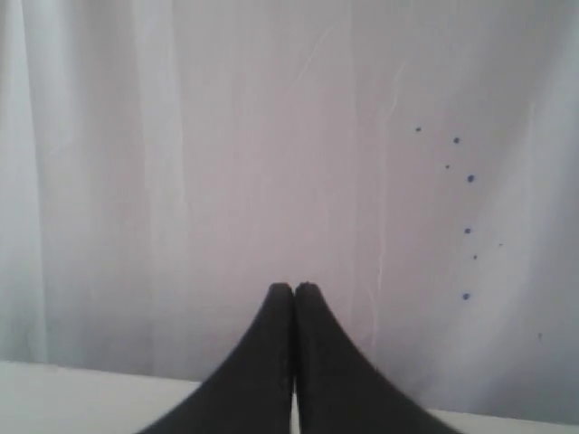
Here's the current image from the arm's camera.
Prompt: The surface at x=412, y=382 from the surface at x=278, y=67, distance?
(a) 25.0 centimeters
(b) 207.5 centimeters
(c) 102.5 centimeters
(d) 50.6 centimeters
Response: (d)

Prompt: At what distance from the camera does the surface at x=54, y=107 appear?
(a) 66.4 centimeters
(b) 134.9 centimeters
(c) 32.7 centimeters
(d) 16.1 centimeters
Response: (a)

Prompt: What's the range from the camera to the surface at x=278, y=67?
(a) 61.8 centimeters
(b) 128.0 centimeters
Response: (a)

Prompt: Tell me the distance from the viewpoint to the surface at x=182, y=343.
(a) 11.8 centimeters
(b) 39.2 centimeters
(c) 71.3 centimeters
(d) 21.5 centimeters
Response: (c)

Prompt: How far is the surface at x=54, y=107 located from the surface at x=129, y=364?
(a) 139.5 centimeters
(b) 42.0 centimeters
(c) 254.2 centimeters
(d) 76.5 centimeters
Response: (b)

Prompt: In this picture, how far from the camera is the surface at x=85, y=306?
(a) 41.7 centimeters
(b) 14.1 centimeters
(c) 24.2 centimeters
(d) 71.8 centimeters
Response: (d)

